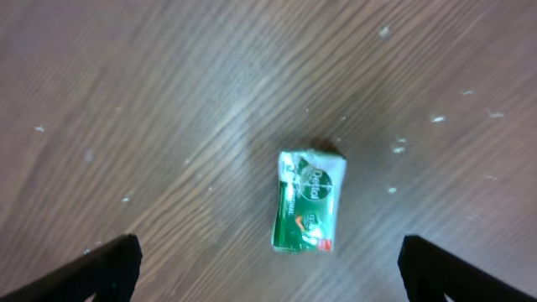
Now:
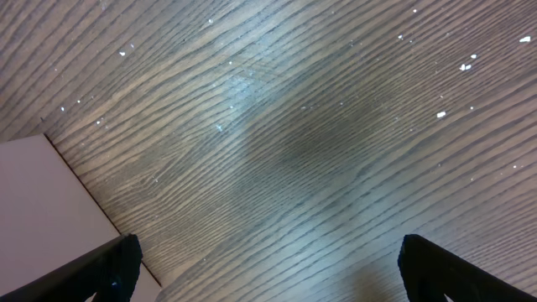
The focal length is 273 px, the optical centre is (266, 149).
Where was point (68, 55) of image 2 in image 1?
[84, 208]
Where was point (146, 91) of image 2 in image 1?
[150, 222]
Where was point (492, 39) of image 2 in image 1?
[411, 121]
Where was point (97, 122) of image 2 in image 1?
hidden
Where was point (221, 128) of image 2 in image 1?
[216, 238]
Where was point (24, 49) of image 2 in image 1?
[51, 211]
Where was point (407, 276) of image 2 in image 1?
on the gripper
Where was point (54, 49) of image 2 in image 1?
[73, 207]
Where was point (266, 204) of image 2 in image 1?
[269, 290]
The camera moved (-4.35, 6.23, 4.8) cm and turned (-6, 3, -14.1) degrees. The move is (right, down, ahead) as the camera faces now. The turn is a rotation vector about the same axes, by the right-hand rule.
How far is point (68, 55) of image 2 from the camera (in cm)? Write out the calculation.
Match in image 1: (84, 208)
Lens distortion: small
Corrected for the turn = (84, 208) rotated by (6, -3, 14.1) degrees = (59, 132)
Disparity in y = 132 - 55 = 77 px
Pixels from centre = 132 - 149 = -17 px
Depth = (focal length · move down - pixels from centre · move ahead) / disparity = (273 · 6.23 - (-17) · 4.8) / 77 = (1700.79 - (-81.6)) / 77 = 1782.39 / 77 = 23.1 cm
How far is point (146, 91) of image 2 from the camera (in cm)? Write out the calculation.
Match in image 1: (150, 222)
Lens distortion: small
Corrected for the turn = (150, 222) rotated by (6, -3, 14.1) degrees = (124, 162)
Disparity in y = 162 - 91 = 71 px
Pixels from centre = 162 - 149 = 13 px
Depth = (focal length · move down - pixels from centre · move ahead) / disparity = (273 · 6.23 - 13 · 4.8) / 71 = (1700.79 - 62.4) / 71 = 1638.39 / 71 = 23.1 cm
